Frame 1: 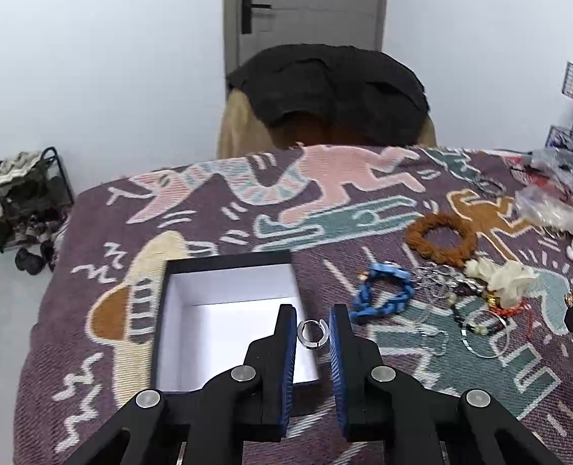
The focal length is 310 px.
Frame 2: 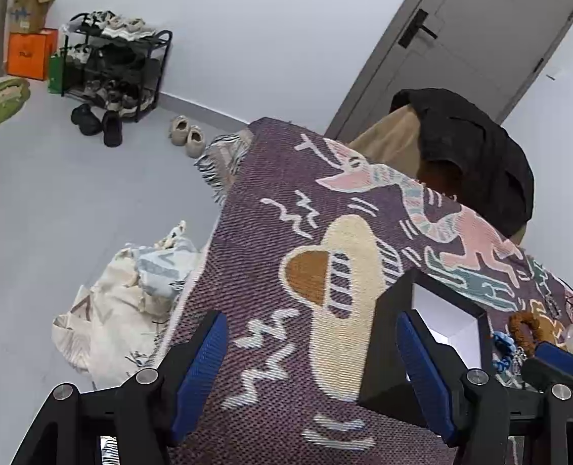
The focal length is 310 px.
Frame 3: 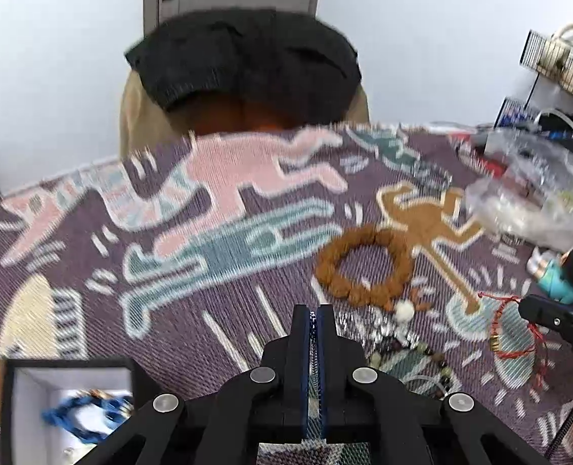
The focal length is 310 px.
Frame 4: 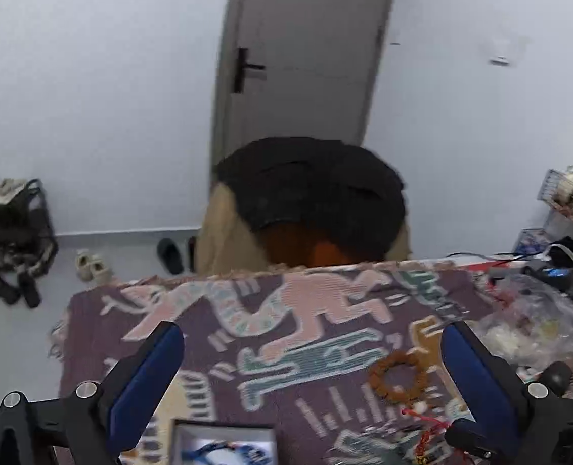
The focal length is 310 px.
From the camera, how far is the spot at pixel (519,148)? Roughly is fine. About 81cm from the camera.
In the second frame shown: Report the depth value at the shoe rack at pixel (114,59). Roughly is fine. Roughly 129cm from the viewpoint.
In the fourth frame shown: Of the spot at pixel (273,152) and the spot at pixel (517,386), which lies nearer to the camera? The spot at pixel (517,386) sits closer.
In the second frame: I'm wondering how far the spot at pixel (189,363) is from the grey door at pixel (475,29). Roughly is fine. Looks like 181cm.
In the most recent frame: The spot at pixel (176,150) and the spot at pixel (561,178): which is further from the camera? I'd go with the spot at pixel (176,150).
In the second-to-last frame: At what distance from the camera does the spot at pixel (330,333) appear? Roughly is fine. About 10cm.
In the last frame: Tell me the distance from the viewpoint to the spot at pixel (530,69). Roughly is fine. Somewhere near 69cm.
